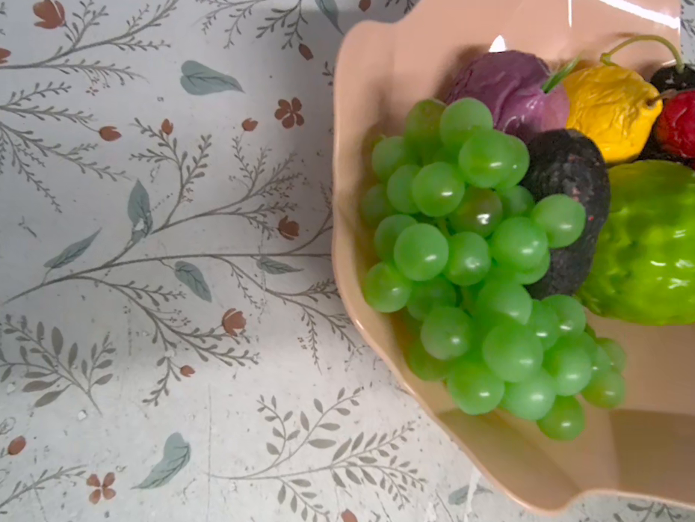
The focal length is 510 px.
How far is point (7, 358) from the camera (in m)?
0.217
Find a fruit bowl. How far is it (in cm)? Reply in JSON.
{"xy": [660, 449], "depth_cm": 22.2}
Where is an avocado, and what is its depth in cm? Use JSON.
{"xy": [566, 160], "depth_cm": 19.5}
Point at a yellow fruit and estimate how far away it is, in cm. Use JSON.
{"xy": [616, 104], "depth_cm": 23.4}
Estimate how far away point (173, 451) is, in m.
0.224
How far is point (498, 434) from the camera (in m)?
0.207
